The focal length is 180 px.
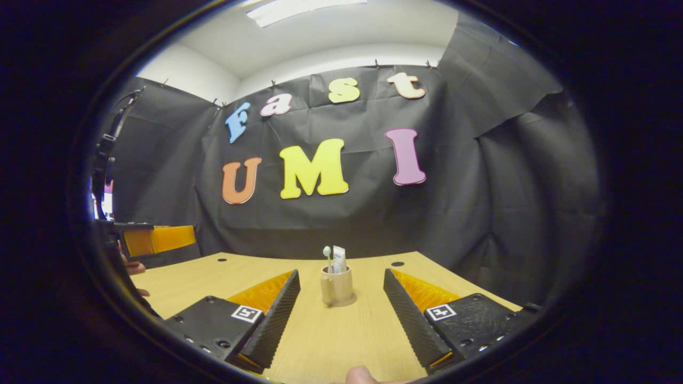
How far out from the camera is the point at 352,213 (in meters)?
0.748

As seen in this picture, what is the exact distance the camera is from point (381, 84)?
81.6 centimetres

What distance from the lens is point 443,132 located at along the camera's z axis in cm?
68.6

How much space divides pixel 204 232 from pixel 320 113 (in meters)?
1.218

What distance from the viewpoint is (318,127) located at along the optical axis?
0.870 meters

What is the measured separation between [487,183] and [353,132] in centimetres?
74.0

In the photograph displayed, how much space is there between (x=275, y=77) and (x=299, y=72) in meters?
0.290

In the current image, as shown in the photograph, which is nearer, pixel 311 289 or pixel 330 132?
pixel 311 289

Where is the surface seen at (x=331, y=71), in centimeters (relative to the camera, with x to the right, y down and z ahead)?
(-8.9, -104.1, 91.8)

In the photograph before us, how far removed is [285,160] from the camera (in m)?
0.864

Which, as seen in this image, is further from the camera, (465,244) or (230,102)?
(230,102)

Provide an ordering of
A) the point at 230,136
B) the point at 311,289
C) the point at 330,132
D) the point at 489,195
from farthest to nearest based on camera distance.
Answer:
the point at 230,136 > the point at 330,132 > the point at 489,195 > the point at 311,289

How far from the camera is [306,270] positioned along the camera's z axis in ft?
2.048

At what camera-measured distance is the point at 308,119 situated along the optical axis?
89.0cm

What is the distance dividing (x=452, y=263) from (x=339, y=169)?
76.0 cm

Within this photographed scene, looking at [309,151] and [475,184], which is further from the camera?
[309,151]

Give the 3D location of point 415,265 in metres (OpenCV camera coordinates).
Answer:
(0.273, 0.297, 0.557)

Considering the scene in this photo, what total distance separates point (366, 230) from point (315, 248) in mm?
258

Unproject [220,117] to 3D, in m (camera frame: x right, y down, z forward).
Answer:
(-1.105, -0.807, 1.066)

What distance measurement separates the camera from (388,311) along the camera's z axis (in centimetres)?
30.1

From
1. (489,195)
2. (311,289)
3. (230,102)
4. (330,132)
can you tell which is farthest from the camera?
(230,102)

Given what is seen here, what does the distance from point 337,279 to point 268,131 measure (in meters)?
1.002

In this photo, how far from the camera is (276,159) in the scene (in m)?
0.879
